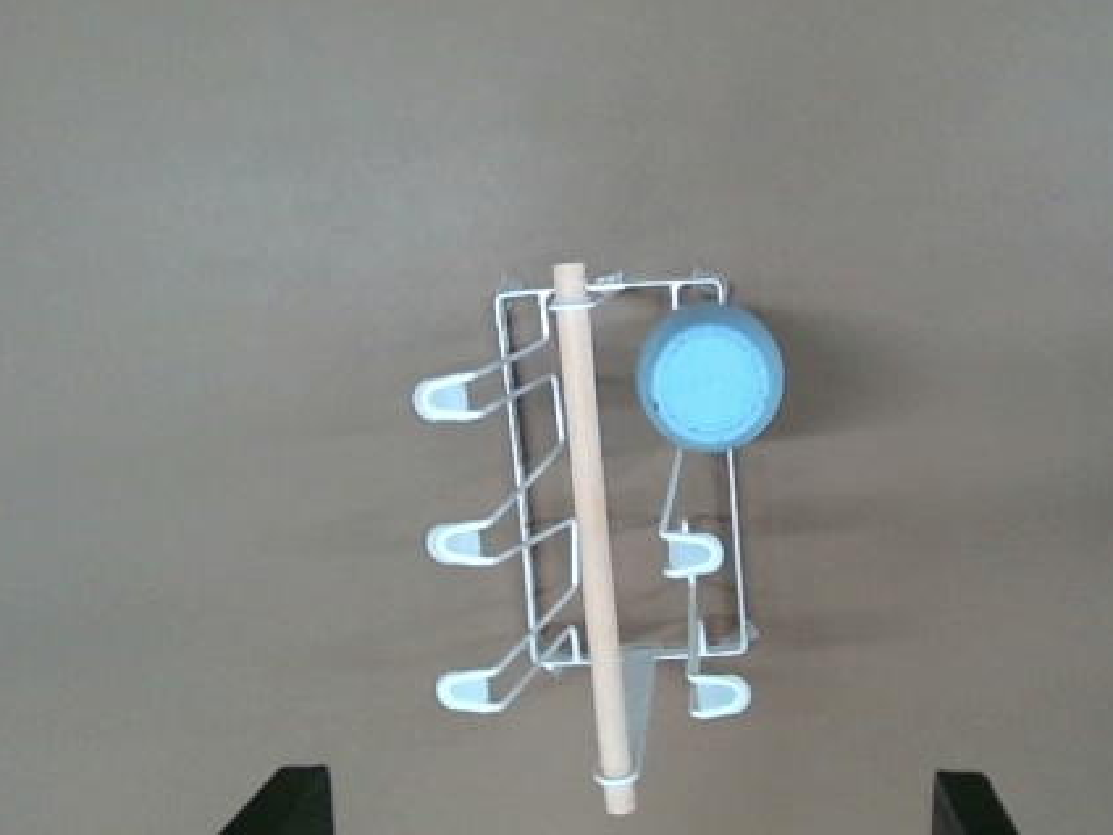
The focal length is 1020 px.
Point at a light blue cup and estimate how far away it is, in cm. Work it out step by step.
Pixel: (707, 371)
Opposite edges: (696, 306), (725, 450)
Span in the image = √((725 - 696)² + (450 - 306)²) = 147 px
Actual span ≈ 6.5 cm
Depth = focal length × actual span / span in the image = 1020 × 6.5 / 147 = 45.1 cm
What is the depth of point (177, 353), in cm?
60.5
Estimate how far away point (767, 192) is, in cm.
58.2
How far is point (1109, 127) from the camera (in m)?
0.572
